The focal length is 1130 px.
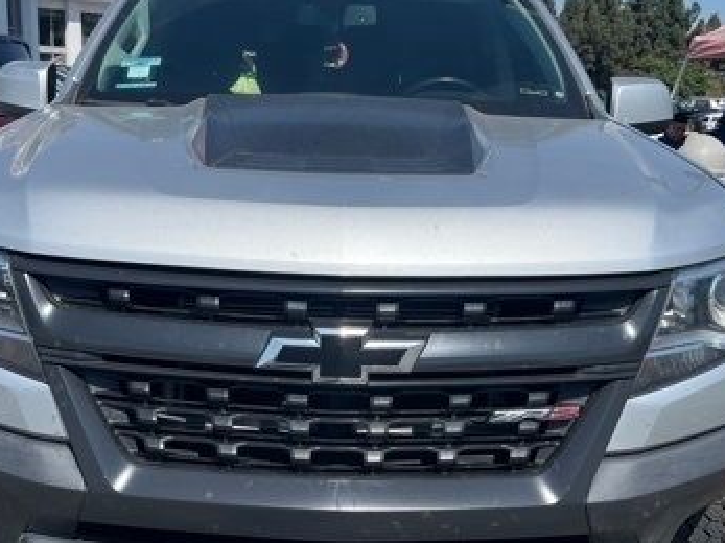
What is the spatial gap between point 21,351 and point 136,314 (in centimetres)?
25

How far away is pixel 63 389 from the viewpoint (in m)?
2.20

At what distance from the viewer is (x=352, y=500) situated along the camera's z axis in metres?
2.17

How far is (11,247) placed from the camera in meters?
2.24

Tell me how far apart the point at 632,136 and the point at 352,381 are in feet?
4.83

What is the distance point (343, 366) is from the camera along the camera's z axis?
216 cm

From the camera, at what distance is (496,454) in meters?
2.27

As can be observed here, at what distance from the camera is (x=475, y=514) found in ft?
7.19

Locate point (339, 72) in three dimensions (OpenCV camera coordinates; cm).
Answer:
(-8, -64, 369)

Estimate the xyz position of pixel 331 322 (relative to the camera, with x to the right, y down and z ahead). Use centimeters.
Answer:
(-6, 10, 217)

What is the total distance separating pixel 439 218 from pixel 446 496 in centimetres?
54

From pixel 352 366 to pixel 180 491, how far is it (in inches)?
16.2

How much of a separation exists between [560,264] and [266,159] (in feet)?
2.29

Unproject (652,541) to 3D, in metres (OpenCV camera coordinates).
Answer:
(0.61, 0.57, 2.36)

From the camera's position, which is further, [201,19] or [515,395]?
[201,19]

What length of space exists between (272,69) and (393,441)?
5.92 feet

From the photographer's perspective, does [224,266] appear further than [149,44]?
No

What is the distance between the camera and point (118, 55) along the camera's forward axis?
12.3 feet

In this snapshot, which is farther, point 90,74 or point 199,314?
point 90,74

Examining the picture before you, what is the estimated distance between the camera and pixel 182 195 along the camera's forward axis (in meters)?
2.28

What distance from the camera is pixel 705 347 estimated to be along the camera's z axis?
7.77 ft
